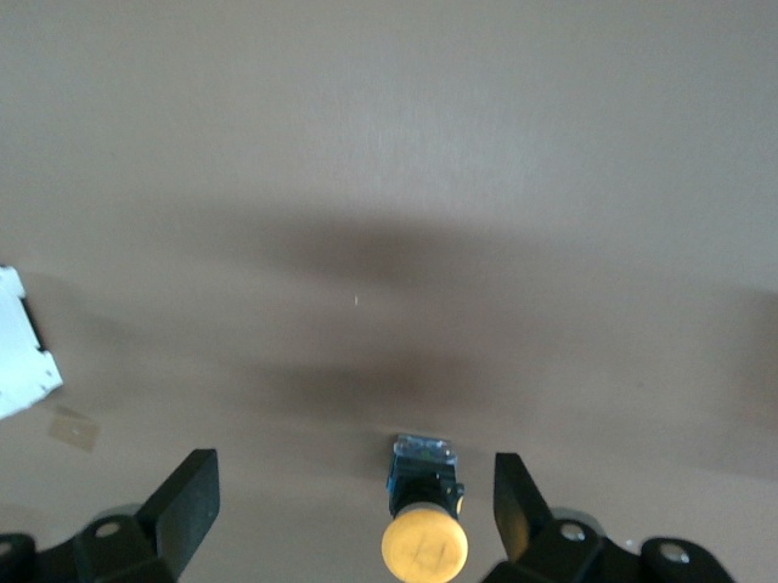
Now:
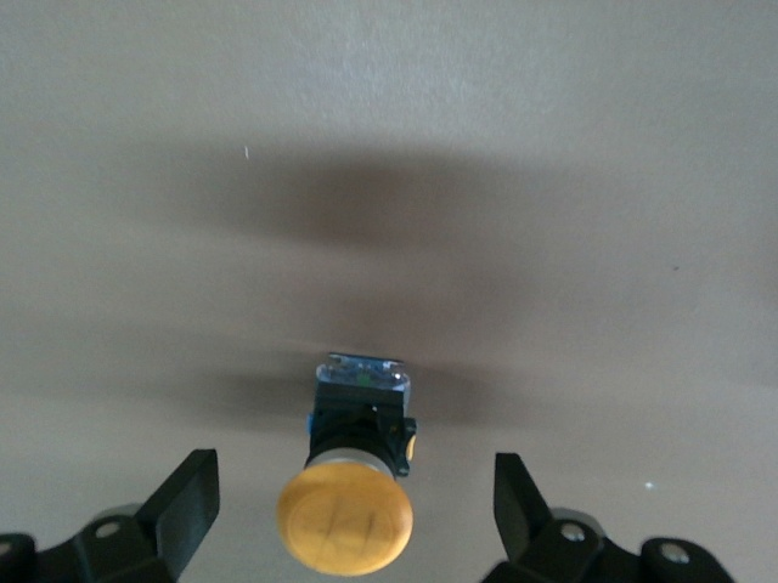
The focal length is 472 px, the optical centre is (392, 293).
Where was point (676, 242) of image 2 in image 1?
[640, 364]
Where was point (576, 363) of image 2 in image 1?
[574, 446]
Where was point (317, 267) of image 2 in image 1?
[395, 375]
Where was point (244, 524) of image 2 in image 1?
[325, 561]
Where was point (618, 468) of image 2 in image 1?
[607, 525]
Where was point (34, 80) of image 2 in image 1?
[223, 253]
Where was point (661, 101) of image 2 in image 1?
[625, 275]
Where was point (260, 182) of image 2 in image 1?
[361, 319]
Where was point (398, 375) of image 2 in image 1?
[448, 452]
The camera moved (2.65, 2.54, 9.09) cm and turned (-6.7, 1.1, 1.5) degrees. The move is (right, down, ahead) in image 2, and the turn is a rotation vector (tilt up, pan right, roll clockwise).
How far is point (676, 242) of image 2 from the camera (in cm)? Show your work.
Match in image 1: (640, 364)
Lens distortion: small
With the camera's turn undone = (640, 364) rotated by (6.7, -1.1, -1.5) degrees = (627, 302)
Parallax in y = 302 - 242 = 60 px
Pixels from centre = 302 - 293 = 9 px
Depth = (focal length · move down - pixels from centre · move ahead) / parallax = (472 · 2.54 - 9 · 9.09) / 60 = (1198.88 - 81.81) / 60 = 1117.07 / 60 = 18.6 cm
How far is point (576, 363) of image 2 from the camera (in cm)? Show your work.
Match in image 1: (574, 446)
Lens distortion: small
With the camera's turn undone = (574, 446) rotated by (6.7, -1.1, -1.5) degrees = (562, 382)
Parallax in y = 382 - 363 = 19 px
Pixels from centre = 382 - 293 = 89 px
Depth = (focal length · move down - pixels from centre · move ahead) / parallax = (472 · 2.54 - 89 · 9.09) / 19 = (1198.88 - 809.01) / 19 = 389.87 / 19 = 20.5 cm
